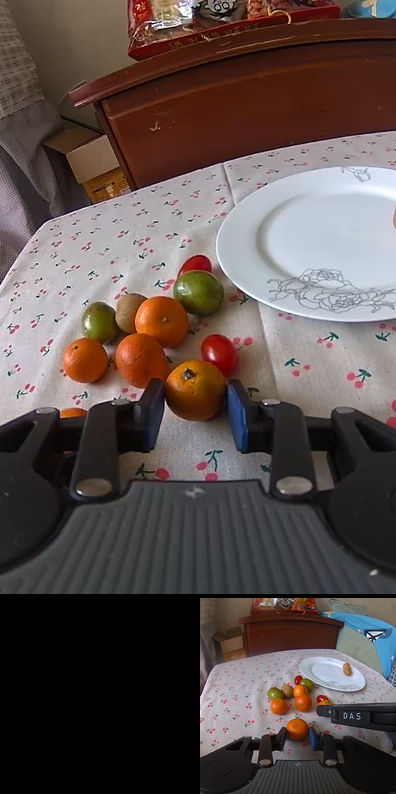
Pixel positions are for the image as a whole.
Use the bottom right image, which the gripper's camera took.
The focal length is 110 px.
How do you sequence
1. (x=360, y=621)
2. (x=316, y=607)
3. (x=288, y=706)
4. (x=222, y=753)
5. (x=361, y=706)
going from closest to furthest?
(x=222, y=753), (x=361, y=706), (x=288, y=706), (x=360, y=621), (x=316, y=607)

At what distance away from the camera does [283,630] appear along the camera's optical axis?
413 mm

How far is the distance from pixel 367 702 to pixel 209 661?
2.109 ft

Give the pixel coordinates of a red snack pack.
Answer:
(283, 605)

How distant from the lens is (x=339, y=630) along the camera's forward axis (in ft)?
1.65

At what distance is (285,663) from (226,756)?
34.0 cm

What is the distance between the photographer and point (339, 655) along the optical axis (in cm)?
48.1

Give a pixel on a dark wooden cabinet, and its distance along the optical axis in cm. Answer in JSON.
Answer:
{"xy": [290, 632], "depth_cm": 43.1}

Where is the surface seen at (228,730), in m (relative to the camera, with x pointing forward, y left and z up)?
(0.160, 0.119, -0.056)

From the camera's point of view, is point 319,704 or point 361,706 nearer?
point 361,706

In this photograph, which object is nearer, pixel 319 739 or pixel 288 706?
pixel 319 739

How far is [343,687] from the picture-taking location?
0.859 ft

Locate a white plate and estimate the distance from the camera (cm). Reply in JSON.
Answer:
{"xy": [322, 670], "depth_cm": 33.2}

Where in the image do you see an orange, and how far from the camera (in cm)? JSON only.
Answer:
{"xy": [297, 728], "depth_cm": 14.0}

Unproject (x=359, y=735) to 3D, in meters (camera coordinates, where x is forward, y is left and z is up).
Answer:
(0.166, -0.108, -0.068)

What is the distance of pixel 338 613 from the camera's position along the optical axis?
465 mm

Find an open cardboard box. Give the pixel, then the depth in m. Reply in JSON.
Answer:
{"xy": [230, 643], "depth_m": 0.451}

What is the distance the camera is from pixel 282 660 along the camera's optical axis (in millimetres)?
375

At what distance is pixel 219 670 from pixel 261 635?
0.21 meters

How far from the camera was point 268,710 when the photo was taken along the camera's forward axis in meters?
0.20

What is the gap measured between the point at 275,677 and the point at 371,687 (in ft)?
0.94

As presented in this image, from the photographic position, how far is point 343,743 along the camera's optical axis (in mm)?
86
